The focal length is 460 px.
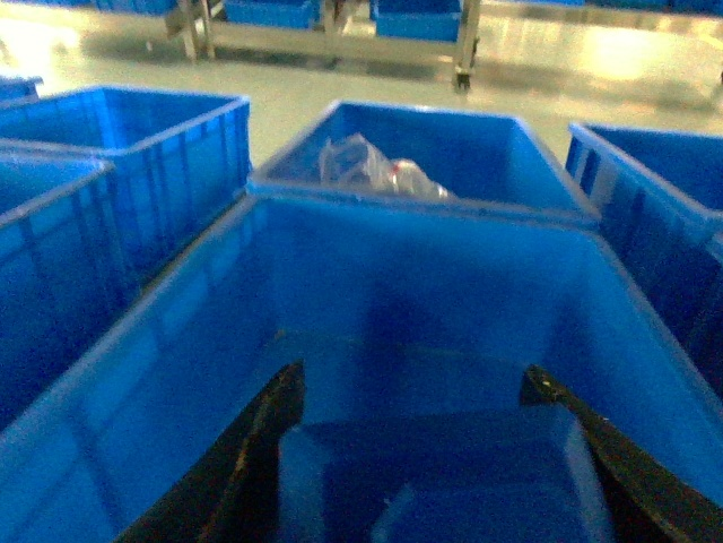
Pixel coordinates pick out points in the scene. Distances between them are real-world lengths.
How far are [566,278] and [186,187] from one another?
1.726 feet

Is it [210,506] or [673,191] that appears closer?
[210,506]

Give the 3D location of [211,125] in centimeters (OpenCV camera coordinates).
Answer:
(-24.8, -24.7, 71.5)

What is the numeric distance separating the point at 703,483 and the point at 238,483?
0.796 feet

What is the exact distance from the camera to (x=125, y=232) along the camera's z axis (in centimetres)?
52.7

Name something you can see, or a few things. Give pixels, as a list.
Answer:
- blue bin (428, 273)

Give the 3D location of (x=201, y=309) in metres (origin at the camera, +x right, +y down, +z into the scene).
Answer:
(-0.118, 0.019, 0.321)

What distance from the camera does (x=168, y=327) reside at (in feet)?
0.920

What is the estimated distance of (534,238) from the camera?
0.411 m

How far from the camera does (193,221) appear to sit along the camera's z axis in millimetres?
691

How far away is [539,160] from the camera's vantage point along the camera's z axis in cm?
61.8

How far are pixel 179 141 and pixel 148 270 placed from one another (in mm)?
184

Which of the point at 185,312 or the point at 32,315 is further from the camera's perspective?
the point at 32,315

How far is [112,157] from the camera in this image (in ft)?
1.645

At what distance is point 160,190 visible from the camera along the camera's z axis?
596mm

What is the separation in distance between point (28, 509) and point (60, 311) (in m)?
0.285

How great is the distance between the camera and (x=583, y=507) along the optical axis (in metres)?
0.062

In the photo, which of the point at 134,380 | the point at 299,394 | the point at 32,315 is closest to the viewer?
the point at 299,394
